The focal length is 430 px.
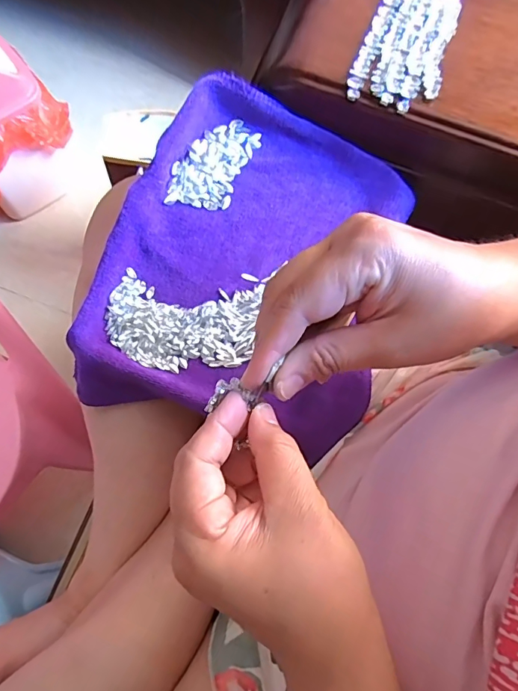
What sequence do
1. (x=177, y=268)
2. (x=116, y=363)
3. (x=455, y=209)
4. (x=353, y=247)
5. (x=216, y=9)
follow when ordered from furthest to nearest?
(x=216, y=9) → (x=455, y=209) → (x=177, y=268) → (x=116, y=363) → (x=353, y=247)

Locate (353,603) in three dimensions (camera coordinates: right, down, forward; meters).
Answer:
(0.036, 0.099, 0.156)

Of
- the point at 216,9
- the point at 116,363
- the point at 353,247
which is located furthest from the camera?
the point at 216,9

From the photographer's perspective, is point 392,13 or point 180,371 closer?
point 180,371

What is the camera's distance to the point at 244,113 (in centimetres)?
37.0

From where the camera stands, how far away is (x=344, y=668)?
150 millimetres

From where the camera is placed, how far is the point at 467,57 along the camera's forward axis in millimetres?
369

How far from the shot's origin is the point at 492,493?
217 millimetres

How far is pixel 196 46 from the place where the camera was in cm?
119.4

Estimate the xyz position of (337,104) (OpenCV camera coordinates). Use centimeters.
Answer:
(5.7, -17.8, 35.8)

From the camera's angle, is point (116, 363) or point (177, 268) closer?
point (116, 363)

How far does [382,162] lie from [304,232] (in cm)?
8.9

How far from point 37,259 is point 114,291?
80.6 cm

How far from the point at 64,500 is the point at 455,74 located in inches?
32.85

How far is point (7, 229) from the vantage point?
40.38 inches

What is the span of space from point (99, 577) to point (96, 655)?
3.95 inches

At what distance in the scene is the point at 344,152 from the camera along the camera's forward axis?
38.3 cm

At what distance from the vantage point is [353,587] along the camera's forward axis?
160mm

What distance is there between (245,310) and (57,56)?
1.19m

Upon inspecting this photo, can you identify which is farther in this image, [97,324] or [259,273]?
[259,273]

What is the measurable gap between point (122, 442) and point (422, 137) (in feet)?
1.10

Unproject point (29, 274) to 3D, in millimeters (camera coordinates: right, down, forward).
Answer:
(-531, -156, 991)

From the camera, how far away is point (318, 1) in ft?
1.24
